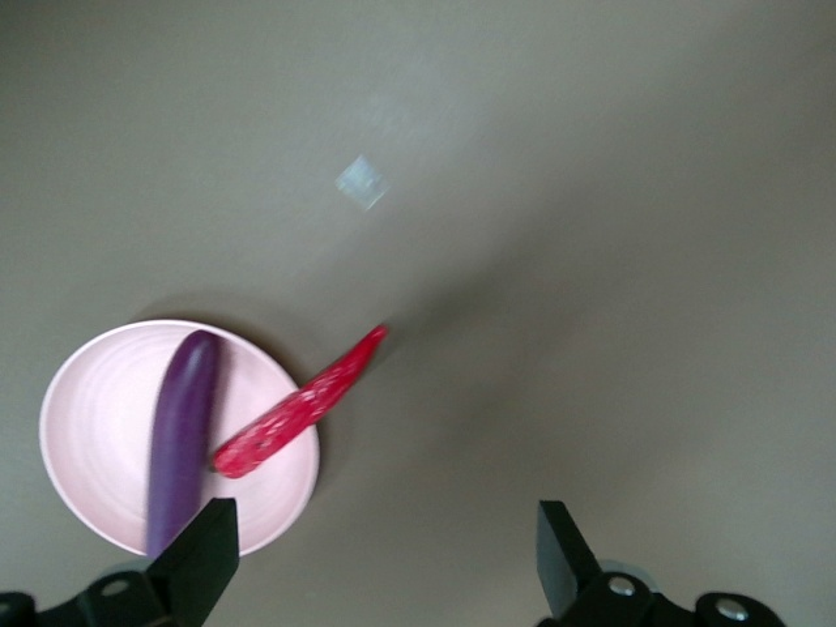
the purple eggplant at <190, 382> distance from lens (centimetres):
34.6
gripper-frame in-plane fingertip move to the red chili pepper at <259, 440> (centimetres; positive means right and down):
-10.6, 4.2
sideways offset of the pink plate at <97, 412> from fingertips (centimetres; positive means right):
-23.7
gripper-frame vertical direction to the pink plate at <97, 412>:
down
